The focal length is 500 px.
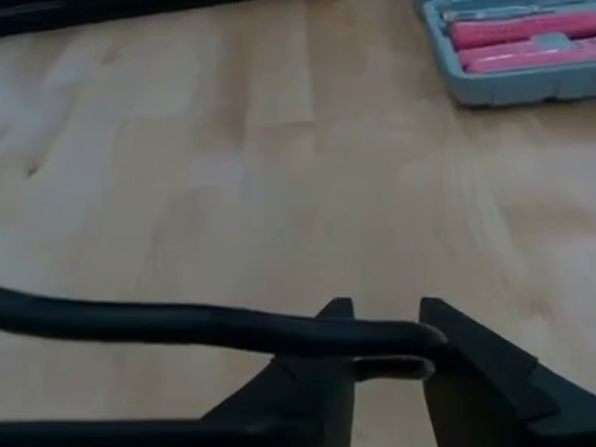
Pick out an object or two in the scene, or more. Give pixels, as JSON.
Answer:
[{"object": "cord", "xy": [78, 322]}]

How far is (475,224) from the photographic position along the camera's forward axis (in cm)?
22.8

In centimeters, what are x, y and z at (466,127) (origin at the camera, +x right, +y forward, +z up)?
(9.8, 28.3, 5.5)

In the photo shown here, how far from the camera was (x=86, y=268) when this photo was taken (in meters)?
0.250

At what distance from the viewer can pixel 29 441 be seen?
3.7 cm

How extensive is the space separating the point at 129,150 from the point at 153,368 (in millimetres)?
166

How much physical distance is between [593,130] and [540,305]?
13.0 centimetres

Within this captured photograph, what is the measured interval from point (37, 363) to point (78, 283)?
4.2 centimetres

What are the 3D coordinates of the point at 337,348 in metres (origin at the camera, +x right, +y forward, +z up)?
(0.006, 0.076, -0.019)

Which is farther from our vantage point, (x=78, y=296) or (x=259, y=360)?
(x=78, y=296)

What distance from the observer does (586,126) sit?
10.52 inches

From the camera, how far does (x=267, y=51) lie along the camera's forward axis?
39.6cm

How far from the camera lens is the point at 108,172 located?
307 millimetres

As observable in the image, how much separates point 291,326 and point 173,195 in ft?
0.721

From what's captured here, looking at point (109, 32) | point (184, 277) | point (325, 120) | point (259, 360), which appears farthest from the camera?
point (109, 32)

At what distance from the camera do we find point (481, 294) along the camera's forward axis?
199mm

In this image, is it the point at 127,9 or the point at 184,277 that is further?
the point at 127,9

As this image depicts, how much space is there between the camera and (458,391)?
7.6 centimetres
